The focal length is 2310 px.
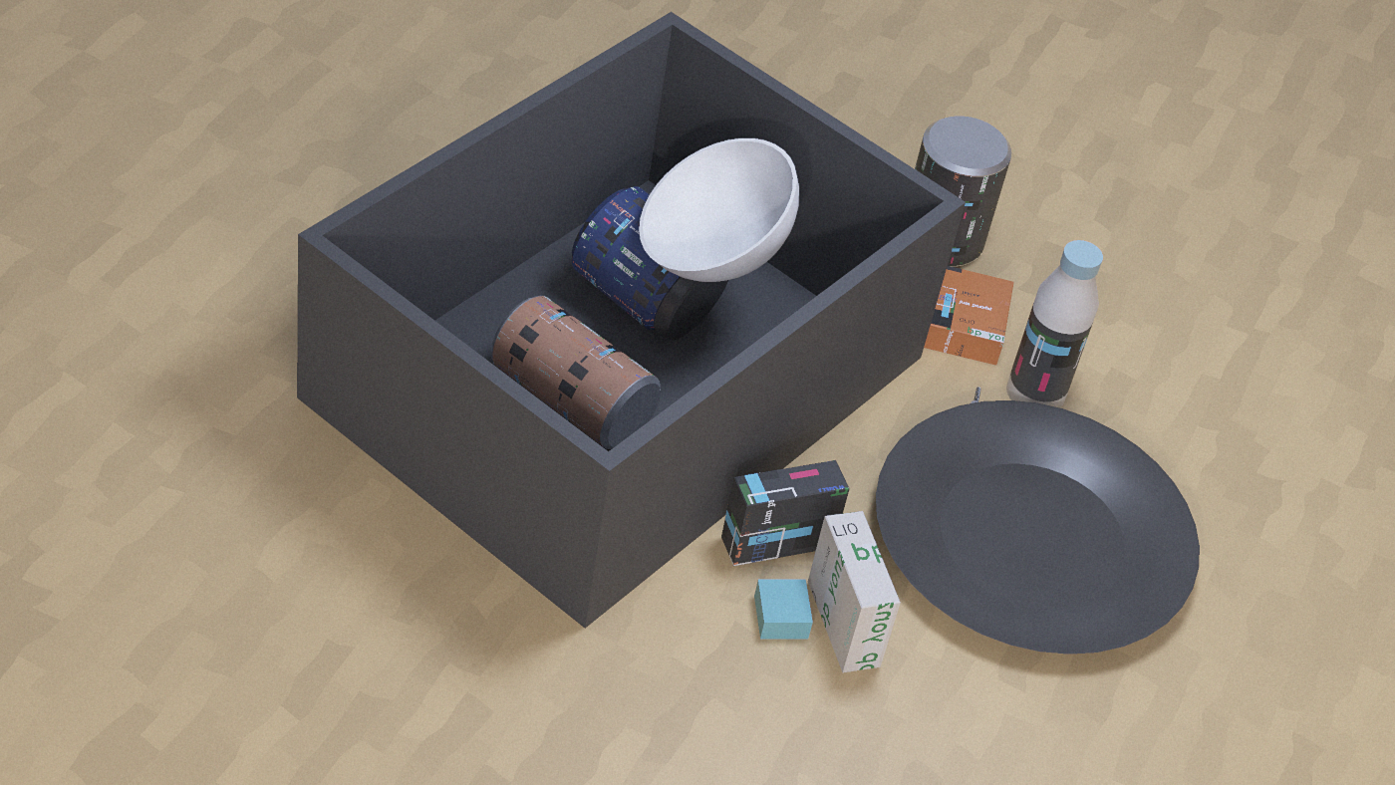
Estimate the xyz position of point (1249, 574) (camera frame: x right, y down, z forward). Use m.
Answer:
(0.419, 0.138, 1.755)

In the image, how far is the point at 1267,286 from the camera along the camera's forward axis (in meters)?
1.985

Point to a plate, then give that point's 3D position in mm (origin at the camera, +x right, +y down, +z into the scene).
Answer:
[1037, 527], at (259, 103, 1754)

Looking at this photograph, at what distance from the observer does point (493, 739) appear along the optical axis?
5.127 ft

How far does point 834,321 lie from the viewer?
167.6cm

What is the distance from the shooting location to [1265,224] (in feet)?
6.696

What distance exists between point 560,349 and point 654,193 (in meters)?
0.151

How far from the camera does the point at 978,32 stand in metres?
2.180

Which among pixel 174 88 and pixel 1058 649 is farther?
pixel 174 88

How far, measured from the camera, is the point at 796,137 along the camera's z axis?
71.61 inches

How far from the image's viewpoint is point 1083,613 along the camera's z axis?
5.570ft

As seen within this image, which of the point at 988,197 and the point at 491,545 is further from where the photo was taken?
the point at 988,197

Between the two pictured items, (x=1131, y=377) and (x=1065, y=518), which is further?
(x=1131, y=377)

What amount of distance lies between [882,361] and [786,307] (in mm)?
118

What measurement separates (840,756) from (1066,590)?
0.239 m

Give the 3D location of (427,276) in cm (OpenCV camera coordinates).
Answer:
(-20.7, -8.9, 177.6)

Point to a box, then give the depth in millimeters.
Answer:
(971,316), 1870 millimeters

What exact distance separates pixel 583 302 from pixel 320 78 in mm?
346

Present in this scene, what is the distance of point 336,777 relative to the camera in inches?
60.09
